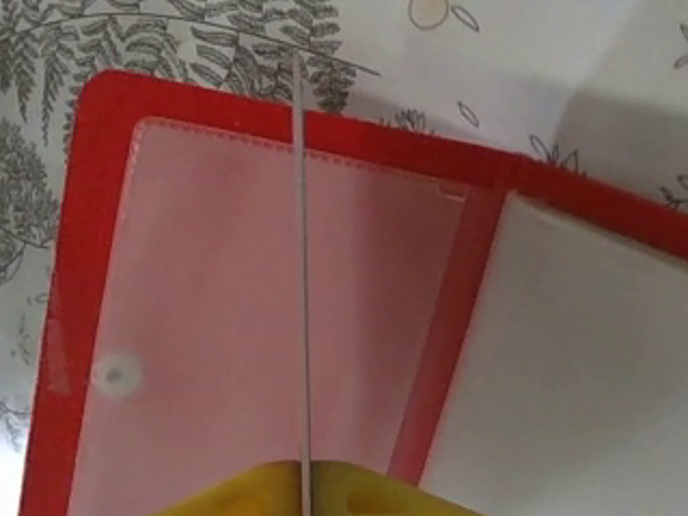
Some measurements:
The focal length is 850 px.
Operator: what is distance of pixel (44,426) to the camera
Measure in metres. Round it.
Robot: 0.15 m
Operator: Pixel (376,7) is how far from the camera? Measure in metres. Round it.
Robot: 0.16 m
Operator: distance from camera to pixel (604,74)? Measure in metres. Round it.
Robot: 0.14 m
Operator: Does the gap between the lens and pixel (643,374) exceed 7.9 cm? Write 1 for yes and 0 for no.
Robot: 1
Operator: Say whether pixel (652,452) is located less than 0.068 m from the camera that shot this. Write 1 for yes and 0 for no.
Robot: 0
